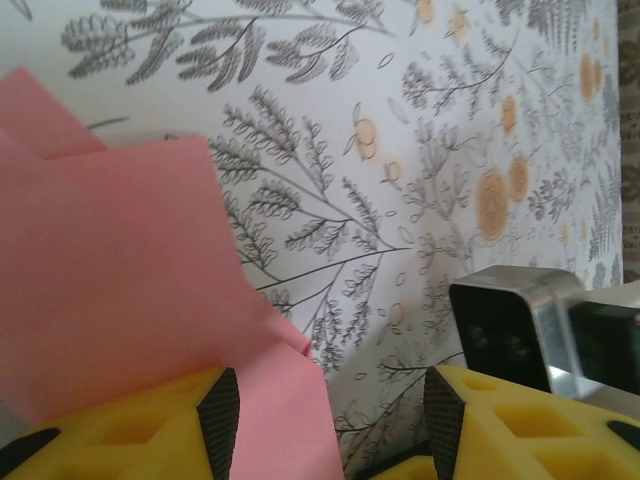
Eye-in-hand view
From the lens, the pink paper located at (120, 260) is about 0.08 m away.
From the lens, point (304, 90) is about 0.12 m away.
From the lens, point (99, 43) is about 0.08 m away.
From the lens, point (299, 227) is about 0.12 m away.
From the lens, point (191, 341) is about 0.09 m away.
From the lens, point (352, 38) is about 0.13 m away.
